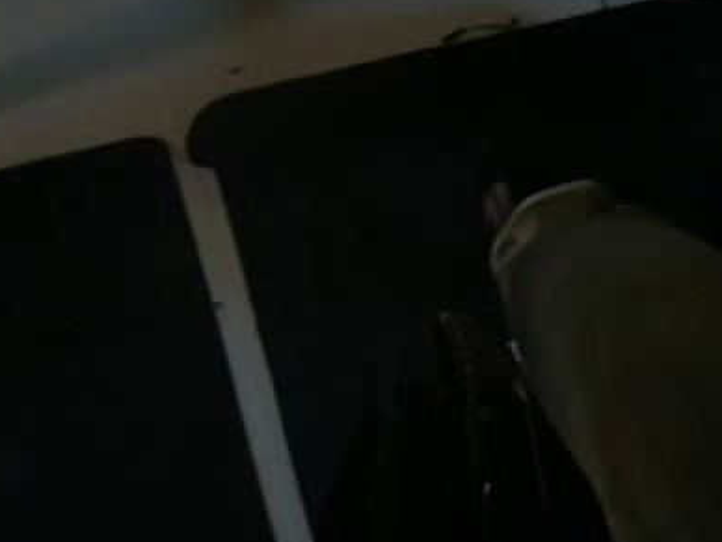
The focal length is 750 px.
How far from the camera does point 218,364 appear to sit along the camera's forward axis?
58.8cm

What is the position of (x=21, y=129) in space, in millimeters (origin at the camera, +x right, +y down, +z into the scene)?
(-270, -113, 602)

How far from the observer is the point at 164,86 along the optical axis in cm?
57.8

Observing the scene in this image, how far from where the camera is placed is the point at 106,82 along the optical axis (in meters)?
0.584

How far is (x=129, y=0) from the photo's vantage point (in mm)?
572

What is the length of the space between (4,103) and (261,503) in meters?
0.383

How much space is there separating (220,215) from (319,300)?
10.2 centimetres

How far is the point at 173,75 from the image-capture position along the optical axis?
57.6 cm

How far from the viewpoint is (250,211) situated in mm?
585

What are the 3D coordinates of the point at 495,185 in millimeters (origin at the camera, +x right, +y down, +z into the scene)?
(103, -65, 560)

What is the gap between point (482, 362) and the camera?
0.085 meters

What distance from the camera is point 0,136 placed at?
23.90 inches

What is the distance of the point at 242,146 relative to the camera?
576mm

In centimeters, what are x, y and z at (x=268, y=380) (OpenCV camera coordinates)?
(-7.4, 8.9, 60.5)
